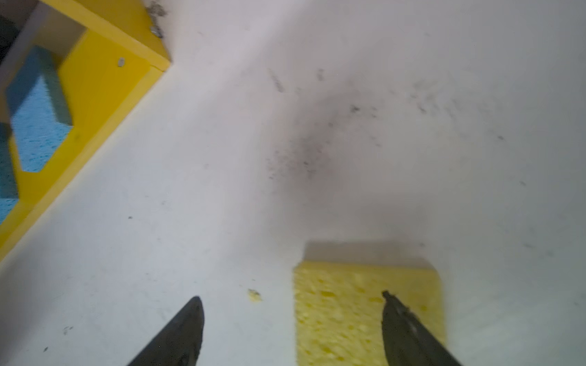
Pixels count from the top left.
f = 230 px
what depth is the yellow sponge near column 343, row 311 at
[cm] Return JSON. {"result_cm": 12.7}
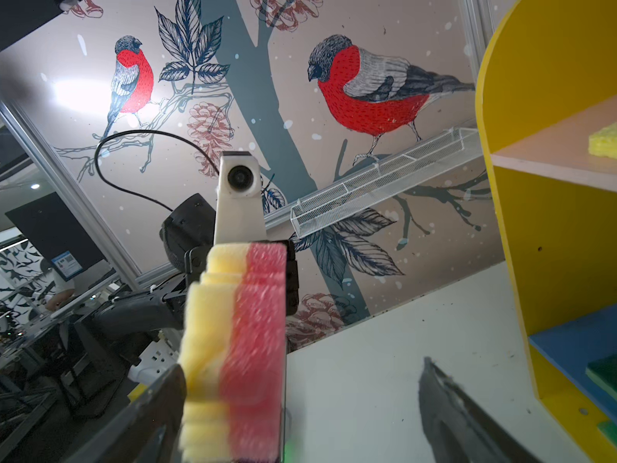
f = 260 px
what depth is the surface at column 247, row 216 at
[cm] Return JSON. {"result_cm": 23.5}
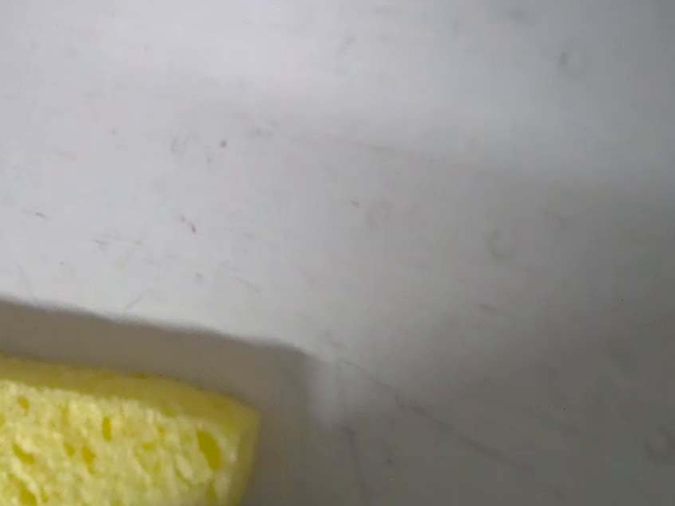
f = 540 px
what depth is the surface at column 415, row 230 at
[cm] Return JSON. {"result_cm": 8.9}
